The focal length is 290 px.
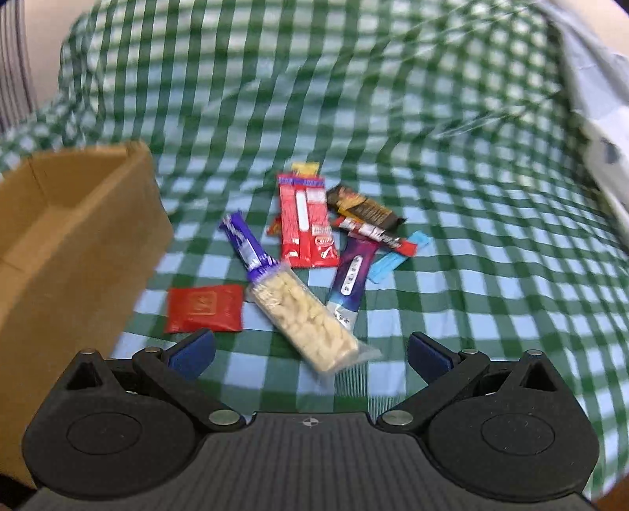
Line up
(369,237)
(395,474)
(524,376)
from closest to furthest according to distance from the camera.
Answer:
1. (395,474)
2. (524,376)
3. (369,237)

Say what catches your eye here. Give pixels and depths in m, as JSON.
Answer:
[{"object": "large red pack", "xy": [307, 224], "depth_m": 0.331}, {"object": "purple bar", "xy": [246, 246], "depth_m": 0.307}, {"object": "small red packet", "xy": [205, 309], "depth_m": 0.264}, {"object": "purple-blue pouch", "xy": [352, 279], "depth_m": 0.297}]

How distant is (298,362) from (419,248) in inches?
7.95

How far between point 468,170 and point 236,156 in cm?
42.7

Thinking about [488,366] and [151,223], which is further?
[151,223]

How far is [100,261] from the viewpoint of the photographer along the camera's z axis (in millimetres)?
220

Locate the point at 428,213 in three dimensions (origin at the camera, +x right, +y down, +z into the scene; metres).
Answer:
(0.165, -0.070, 0.389)

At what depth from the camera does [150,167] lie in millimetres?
274

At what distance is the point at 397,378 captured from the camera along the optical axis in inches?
8.96

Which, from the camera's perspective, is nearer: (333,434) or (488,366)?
(333,434)

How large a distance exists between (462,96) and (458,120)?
5.6cm

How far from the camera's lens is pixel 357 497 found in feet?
0.118

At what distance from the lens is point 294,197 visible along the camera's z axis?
0.354m

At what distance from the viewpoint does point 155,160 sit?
461 millimetres

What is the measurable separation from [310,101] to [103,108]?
47.3 cm

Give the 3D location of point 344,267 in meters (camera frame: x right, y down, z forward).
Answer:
(0.035, 0.005, 0.310)

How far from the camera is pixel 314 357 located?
0.220 metres

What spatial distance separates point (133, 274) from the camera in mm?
274
